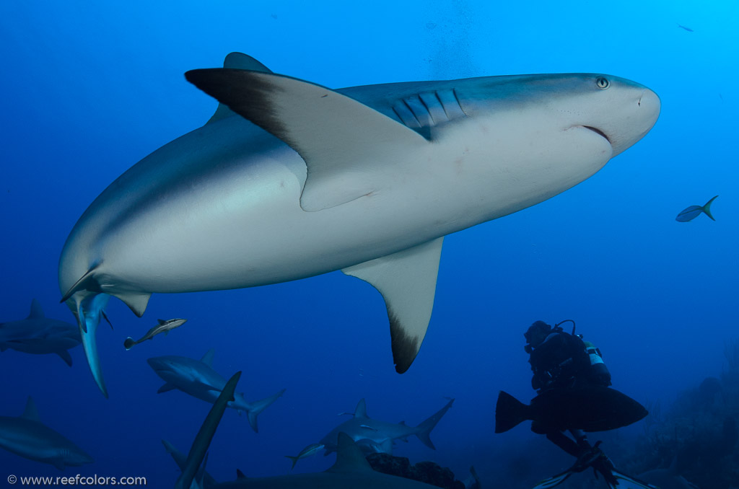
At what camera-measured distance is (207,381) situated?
5.87 metres

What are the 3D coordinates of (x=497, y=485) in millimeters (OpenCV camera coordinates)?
(4995, 9414, 14703)

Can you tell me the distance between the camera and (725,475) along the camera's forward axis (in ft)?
27.9

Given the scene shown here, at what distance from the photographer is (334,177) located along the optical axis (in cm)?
156

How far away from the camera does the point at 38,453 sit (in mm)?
6016

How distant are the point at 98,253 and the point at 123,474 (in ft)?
136

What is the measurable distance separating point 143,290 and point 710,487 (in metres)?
11.9

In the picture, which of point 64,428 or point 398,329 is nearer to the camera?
point 398,329

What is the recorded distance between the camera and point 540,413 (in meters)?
4.44

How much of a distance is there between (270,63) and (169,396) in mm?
42090

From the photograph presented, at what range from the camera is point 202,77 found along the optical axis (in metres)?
1.10

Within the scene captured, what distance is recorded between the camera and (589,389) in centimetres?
417

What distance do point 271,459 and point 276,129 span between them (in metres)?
49.1

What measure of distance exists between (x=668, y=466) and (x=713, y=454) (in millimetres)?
1049

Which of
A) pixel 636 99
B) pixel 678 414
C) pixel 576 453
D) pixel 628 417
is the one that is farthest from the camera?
pixel 678 414

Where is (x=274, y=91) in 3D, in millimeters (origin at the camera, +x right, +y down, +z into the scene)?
(-294, -476, 1170)

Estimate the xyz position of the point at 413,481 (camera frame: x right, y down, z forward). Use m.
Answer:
(0.34, 1.80, 2.86)

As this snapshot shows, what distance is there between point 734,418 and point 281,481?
46.6ft

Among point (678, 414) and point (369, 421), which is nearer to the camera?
point (369, 421)

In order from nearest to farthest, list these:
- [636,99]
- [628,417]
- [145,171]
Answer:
[636,99] < [145,171] < [628,417]

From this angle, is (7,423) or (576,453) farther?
(7,423)

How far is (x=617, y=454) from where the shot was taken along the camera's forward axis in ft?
46.7

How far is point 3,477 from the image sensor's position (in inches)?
1061
